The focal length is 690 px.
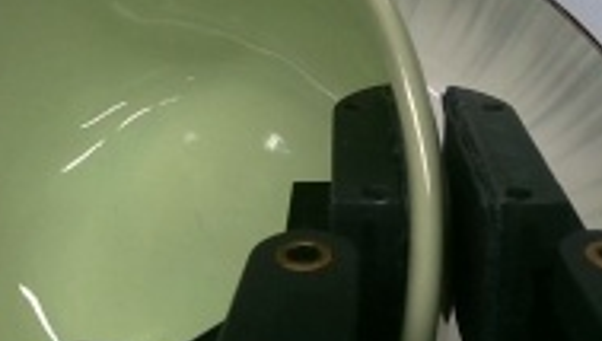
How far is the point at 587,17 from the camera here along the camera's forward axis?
0.584 feet

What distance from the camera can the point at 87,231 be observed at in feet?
0.465

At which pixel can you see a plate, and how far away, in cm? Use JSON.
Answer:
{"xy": [578, 87], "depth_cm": 14.7}

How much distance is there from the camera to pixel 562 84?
149 millimetres

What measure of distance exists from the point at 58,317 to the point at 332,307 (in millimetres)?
94

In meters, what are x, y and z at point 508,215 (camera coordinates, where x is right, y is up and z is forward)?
(0.022, -0.005, 0.072)

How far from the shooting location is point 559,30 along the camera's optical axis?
5.82 inches

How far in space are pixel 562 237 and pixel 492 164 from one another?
1.2cm

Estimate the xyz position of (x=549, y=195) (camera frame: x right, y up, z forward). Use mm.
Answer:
(27, -3, 74)

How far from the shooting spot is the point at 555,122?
15.2 cm

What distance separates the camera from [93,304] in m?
0.143

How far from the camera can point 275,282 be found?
68 millimetres

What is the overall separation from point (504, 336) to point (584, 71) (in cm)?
9.0

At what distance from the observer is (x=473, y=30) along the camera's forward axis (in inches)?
6.38

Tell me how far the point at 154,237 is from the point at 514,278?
0.085 m
